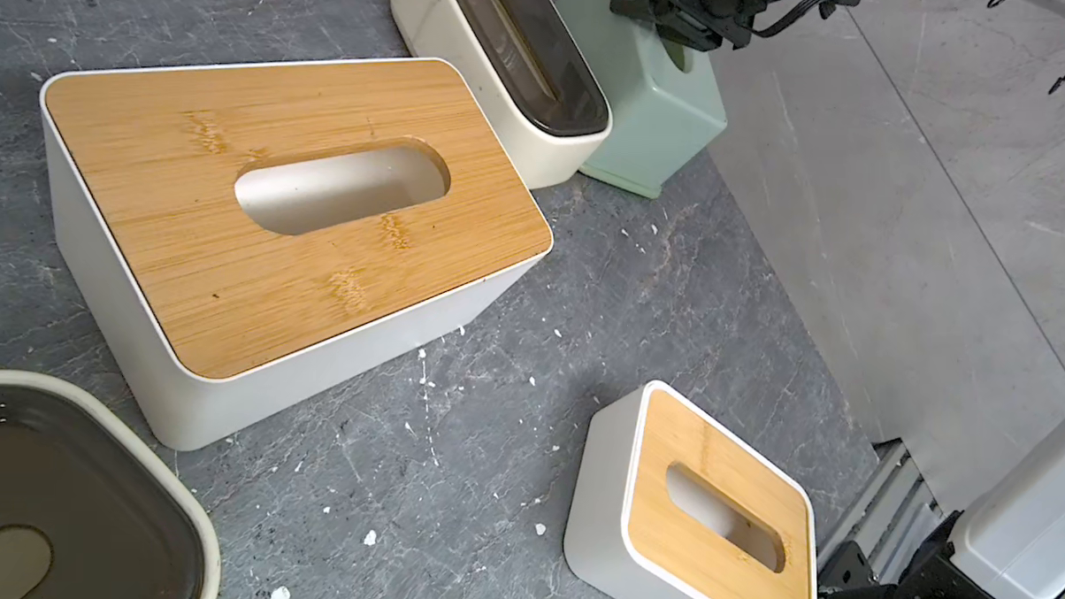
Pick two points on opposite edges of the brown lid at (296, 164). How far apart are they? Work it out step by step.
Real size ≈ 12.7 cm
Edge pixels: (257, 65), (359, 325)
Size in pixels = √((359 − 257)² + (325 − 65)²) = 279 px
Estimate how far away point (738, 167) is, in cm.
77.9
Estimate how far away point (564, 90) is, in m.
0.472
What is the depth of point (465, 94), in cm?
35.6
